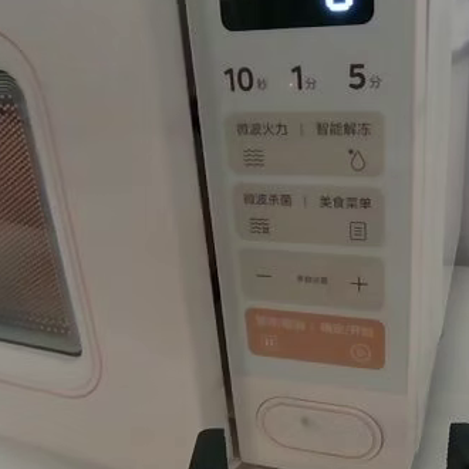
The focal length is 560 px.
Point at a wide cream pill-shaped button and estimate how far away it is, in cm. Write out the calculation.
Pixel: (319, 427)
Opposite edges: (258, 417), (381, 439)
Apparent size = √((381 - 258)² + (439 - 417)²) = 125 px
Actual size ≈ 5.7 cm
Depth = focal length × actual size / apparent size = 560 × 5.7 / 125 = 25.5 cm
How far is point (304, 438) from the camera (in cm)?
25.3
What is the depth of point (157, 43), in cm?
20.0
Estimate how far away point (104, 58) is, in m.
0.203
